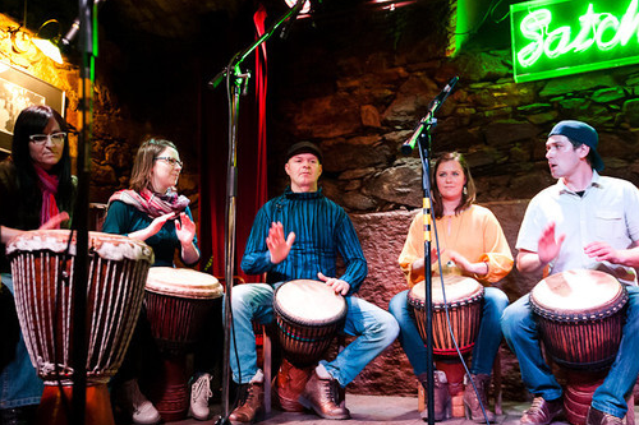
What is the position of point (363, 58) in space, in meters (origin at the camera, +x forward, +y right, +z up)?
(4.91, 0.39, 1.36)

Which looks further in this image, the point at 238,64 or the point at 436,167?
the point at 436,167

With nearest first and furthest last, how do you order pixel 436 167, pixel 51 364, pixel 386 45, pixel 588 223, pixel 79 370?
1. pixel 79 370
2. pixel 51 364
3. pixel 588 223
4. pixel 436 167
5. pixel 386 45

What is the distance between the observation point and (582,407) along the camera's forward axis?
2.82 meters

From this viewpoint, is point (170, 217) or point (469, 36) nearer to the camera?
point (170, 217)

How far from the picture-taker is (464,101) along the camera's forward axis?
178 inches

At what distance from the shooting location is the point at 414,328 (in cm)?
338

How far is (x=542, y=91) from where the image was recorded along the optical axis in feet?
14.1

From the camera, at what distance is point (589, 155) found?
3337mm

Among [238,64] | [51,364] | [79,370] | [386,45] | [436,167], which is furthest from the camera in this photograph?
[386,45]

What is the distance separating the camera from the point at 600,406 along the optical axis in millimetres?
2659

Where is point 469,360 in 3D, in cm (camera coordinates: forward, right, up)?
(325, 91, -90)

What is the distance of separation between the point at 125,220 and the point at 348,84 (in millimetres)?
2352

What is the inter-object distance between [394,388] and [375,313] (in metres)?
1.04

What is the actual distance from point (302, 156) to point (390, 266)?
1.12m

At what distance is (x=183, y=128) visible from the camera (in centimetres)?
537

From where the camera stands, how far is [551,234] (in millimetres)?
2916

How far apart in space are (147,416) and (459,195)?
7.97 ft

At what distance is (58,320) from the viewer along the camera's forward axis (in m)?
1.73

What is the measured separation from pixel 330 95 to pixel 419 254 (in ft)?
6.31

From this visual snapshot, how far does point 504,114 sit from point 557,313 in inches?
83.3

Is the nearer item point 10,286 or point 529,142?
point 10,286

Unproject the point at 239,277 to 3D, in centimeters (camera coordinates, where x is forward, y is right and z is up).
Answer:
(453, -66, -55)
